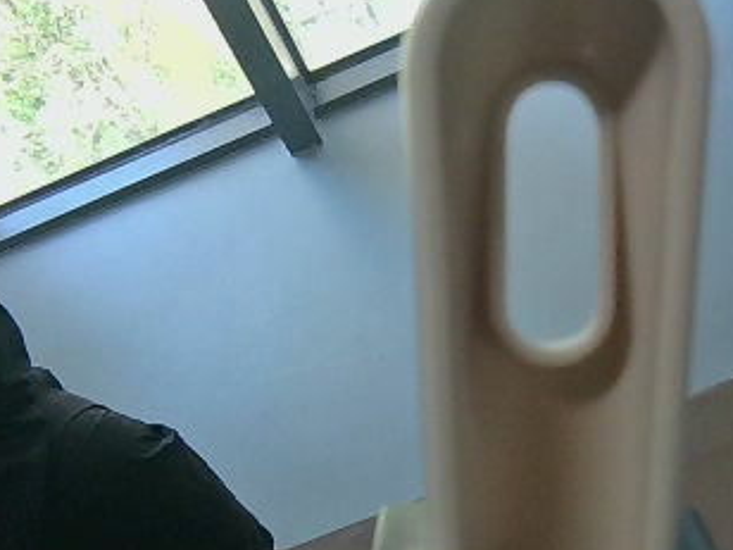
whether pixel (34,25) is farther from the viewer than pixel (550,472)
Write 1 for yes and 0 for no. 1
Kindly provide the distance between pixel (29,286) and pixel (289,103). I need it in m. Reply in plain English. The distance of pixel (29,286) from pixel (289,103) is about 0.6 metres.
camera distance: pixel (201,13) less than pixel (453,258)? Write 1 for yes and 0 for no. 0
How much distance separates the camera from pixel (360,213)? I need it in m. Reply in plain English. In camera coordinates, pixel (360,213) has a depth of 2.0 metres.
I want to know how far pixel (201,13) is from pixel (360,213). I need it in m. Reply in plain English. In the real scene, pixel (201,13) and pixel (360,213) are separated by 0.5 metres, point to point.
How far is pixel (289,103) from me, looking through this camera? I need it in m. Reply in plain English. The distance between the lens and pixel (289,103) is 2.1 metres.
